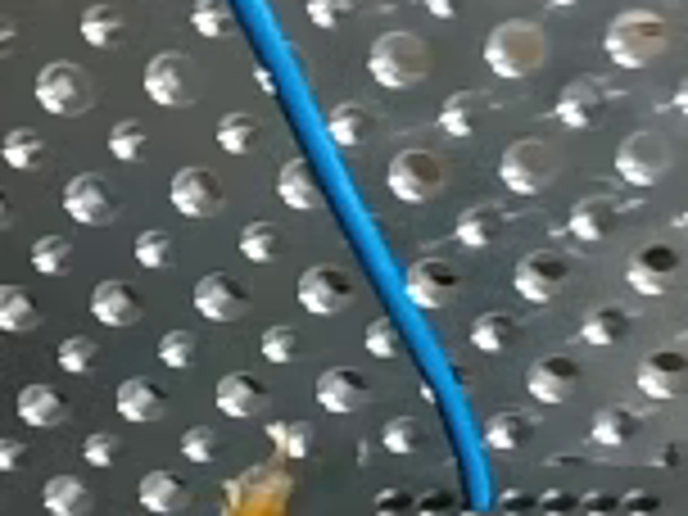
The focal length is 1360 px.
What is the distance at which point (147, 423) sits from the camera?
26.8cm

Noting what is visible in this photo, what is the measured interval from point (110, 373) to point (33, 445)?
0.024 m

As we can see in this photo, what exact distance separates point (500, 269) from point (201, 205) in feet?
0.182

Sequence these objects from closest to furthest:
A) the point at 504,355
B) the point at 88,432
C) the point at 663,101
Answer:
the point at 663,101 → the point at 504,355 → the point at 88,432

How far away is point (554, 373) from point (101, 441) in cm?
9.1

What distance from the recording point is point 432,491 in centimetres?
12.2

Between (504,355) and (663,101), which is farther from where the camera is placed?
(504,355)

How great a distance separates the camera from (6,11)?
246mm

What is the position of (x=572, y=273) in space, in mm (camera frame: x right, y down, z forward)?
(40, 3, 238)

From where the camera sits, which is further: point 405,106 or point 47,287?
point 47,287

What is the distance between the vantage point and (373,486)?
124mm

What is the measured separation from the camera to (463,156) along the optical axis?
236 mm

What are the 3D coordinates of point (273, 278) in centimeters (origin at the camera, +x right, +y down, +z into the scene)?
(-1.3, 0.4, 25.1)

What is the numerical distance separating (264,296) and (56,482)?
0.203 feet

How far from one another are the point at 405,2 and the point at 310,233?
1.76 inches

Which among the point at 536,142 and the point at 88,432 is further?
the point at 88,432

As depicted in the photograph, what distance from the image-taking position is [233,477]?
26.8cm

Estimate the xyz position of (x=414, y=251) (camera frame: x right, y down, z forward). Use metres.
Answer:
(0.013, -0.001, 0.244)

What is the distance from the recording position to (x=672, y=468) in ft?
0.401

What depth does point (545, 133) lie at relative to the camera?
0.759 feet

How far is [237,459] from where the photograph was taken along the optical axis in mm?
266

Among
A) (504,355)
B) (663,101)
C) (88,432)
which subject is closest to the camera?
(663,101)

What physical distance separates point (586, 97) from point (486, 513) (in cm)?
12.4
